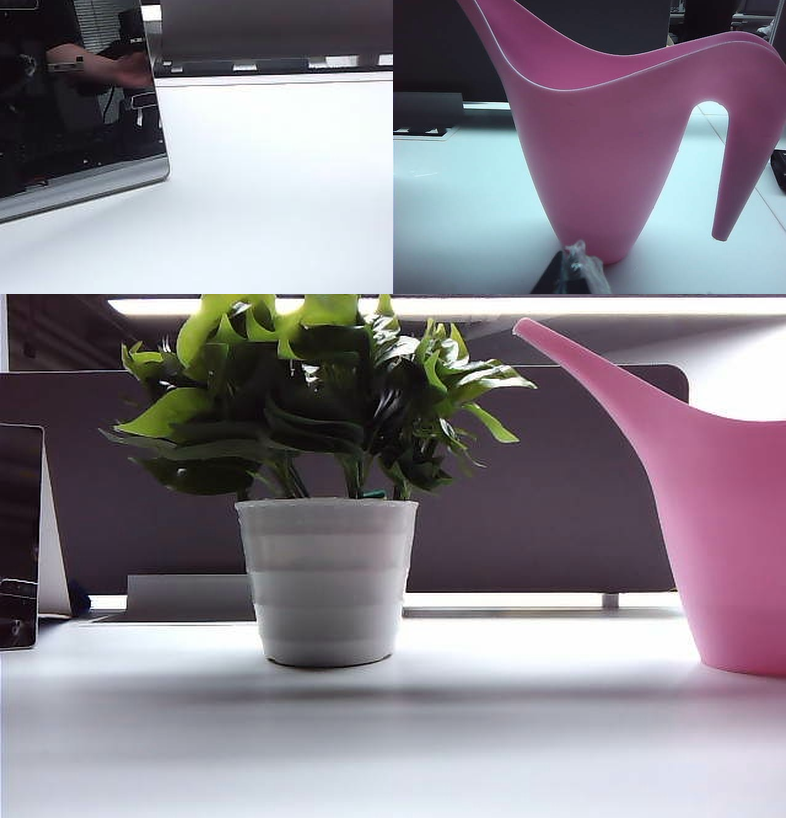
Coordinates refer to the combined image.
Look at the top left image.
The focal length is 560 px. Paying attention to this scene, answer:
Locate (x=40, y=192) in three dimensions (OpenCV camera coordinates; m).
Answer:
(-0.096, 0.028, 0.342)

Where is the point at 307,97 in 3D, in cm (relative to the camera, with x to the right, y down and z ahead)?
(9.0, -4.0, 45.4)

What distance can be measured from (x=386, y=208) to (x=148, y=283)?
0.146m

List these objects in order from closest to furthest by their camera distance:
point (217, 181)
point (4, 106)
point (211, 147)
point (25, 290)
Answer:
1. point (25, 290)
2. point (4, 106)
3. point (217, 181)
4. point (211, 147)

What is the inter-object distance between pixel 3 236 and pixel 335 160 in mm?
217

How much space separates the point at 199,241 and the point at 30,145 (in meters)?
0.116

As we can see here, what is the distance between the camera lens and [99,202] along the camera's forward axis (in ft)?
1.155

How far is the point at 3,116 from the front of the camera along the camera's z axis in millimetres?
323

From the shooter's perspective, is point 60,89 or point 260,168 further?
point 260,168

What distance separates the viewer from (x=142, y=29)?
337mm

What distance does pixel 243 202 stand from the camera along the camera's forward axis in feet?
1.128

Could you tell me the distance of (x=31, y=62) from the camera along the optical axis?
0.320 m

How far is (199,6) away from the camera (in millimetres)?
545

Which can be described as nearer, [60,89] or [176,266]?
[176,266]

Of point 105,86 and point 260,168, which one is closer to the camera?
point 105,86

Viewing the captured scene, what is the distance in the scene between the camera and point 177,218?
33.4cm

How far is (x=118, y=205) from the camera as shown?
1.139 ft

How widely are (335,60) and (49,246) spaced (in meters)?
0.352

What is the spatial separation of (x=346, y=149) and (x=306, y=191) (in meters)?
0.057

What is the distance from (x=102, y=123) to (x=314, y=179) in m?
0.138

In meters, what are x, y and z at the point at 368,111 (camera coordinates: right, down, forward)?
(0.131, -0.027, 0.428)

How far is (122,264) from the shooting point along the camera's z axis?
0.303m

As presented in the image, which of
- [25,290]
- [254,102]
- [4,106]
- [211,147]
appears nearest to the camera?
[25,290]
